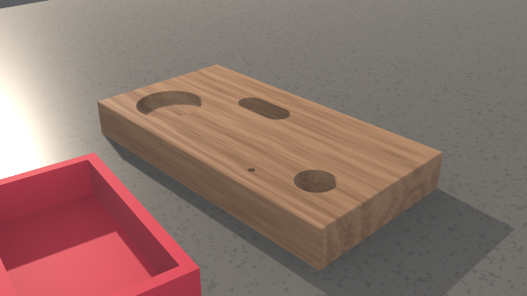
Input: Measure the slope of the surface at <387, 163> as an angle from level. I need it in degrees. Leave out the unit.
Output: 0
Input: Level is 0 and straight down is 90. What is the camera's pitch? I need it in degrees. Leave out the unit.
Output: 28
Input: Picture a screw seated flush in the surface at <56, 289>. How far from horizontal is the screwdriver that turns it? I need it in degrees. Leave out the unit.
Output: 90
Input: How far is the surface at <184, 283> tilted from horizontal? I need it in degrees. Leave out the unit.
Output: 90
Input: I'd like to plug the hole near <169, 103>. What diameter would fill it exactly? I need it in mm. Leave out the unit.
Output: 43
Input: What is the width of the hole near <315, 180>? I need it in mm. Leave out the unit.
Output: 22
